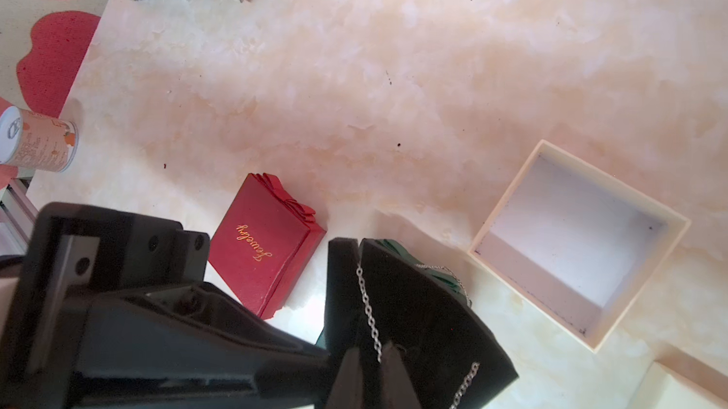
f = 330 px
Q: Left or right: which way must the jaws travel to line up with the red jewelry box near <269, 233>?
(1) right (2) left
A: (2) left
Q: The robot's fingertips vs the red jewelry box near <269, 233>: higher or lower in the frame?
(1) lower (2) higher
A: (1) lower
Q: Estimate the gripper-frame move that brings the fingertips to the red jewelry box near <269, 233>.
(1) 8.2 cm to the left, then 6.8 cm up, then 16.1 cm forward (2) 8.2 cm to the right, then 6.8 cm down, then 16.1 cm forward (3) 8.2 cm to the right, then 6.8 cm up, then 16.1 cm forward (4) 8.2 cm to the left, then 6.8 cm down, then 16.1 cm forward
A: (4) 8.2 cm to the left, then 6.8 cm down, then 16.1 cm forward
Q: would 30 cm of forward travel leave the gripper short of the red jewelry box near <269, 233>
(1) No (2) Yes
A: (1) No
